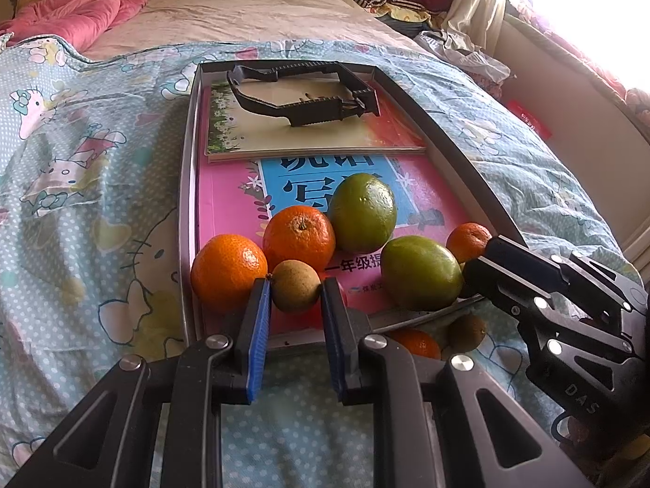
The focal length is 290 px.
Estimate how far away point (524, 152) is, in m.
0.302
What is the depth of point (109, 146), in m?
0.212
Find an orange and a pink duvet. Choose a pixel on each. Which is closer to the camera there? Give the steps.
Orange: at (226, 268), depth ≈ 12.2 cm
Pink duvet: at (117, 5), depth ≈ 56.7 cm
Comparison: 12.2 < 56.7
Closer to the camera: orange
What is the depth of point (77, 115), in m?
0.253
